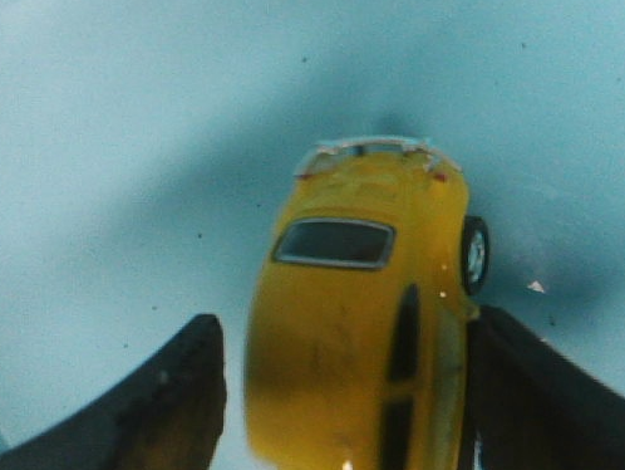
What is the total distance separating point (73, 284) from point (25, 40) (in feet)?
0.238

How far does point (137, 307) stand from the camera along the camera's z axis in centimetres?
18.7

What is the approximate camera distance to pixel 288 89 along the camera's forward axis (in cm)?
17.4

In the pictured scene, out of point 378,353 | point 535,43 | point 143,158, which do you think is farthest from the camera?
point 143,158

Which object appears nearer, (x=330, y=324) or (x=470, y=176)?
(x=330, y=324)

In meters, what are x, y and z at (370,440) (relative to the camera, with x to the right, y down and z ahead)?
(0.011, 0.037, 0.112)

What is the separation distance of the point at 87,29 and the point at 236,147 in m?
0.056

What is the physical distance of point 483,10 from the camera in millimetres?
164

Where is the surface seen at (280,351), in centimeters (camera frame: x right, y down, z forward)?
(-0.6, 2.1, 11.4)

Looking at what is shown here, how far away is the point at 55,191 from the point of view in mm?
187

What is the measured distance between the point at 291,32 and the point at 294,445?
0.363ft

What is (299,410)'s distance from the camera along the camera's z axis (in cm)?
11.5

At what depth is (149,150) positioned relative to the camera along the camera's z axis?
0.182 meters

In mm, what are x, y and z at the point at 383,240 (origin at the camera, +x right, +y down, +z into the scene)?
(14, 1, 120)

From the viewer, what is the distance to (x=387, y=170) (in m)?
0.133

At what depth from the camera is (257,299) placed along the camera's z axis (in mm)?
118

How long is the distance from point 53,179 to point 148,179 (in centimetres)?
2.9

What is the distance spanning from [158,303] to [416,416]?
0.097m

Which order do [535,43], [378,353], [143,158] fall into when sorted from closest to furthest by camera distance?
1. [378,353]
2. [535,43]
3. [143,158]

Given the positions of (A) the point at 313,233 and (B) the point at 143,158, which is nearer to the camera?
(A) the point at 313,233

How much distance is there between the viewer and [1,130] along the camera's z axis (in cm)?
18.8

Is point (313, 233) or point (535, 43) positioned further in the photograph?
point (535, 43)

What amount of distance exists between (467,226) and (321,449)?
0.191 ft
